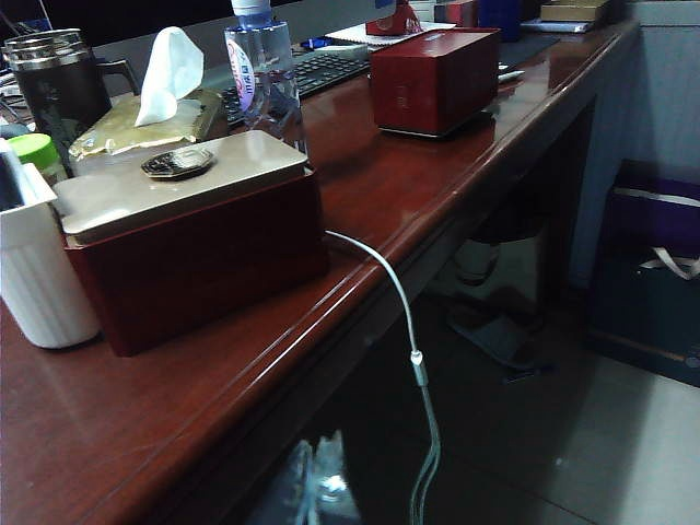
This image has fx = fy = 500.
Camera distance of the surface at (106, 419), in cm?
Maybe 27.5 cm.
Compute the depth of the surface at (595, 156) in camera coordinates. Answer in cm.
Around 132.9 cm.
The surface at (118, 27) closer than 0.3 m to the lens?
No
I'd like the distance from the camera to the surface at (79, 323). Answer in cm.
It's about 32.0 cm away.
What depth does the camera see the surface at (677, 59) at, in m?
The surface at (677, 59) sits about 1.116 m away.
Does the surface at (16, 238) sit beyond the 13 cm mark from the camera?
Yes
